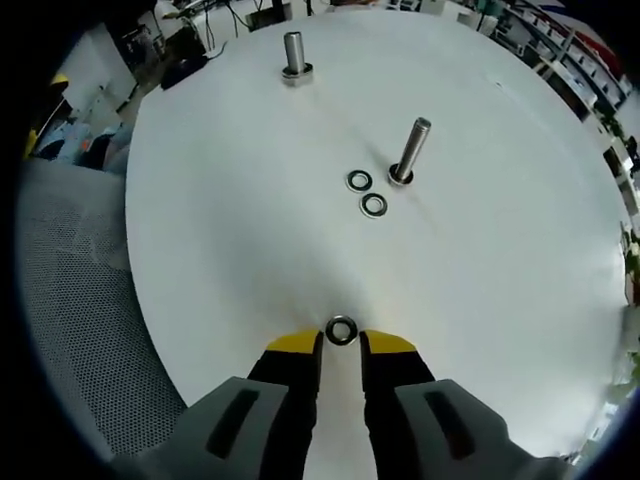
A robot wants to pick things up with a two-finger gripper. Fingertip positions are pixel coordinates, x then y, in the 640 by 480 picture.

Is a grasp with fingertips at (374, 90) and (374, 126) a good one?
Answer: No

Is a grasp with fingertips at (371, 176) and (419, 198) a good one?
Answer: No

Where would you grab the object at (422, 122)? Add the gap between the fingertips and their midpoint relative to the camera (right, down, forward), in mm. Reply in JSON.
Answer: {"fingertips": [[388, 145], [431, 165]], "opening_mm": 31, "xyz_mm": [49, -54, 123]}

